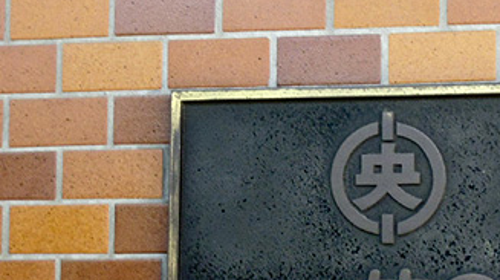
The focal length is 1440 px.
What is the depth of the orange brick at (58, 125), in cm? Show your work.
Opposite edges: (9, 123), (106, 121)
True size ≈ 9.0 cm
Apparent size = √((106 - 9)² + (123 - 121)²) = 97 px
Depth = focal length × true size / apparent size = 1440 × 9.0 / 97 = 133.6 cm
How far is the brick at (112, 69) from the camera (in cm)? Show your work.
Opposite edges: (62, 68), (162, 65)
True size ≈ 9.3 cm
Apparent size = √((162 - 62)² + (68 - 65)²) = 100 px
Depth = focal length × true size / apparent size = 1440 × 9.3 / 100 = 133.9 cm
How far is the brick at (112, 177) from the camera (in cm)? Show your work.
Opposite edges: (62, 175), (163, 174)
True size ≈ 9.4 cm
Apparent size = √((163 - 62)² + (175 - 174)²) = 101 px
Depth = focal length × true size / apparent size = 1440 × 9.4 / 101 = 134.0 cm
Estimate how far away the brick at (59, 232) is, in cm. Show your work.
Opposite edges: (9, 229), (108, 229)
True size ≈ 9.1 cm
Apparent size = 108 - 9 = 99 px
Depth = focal length × true size / apparent size = 1440 × 9.1 / 99 = 132.4 cm
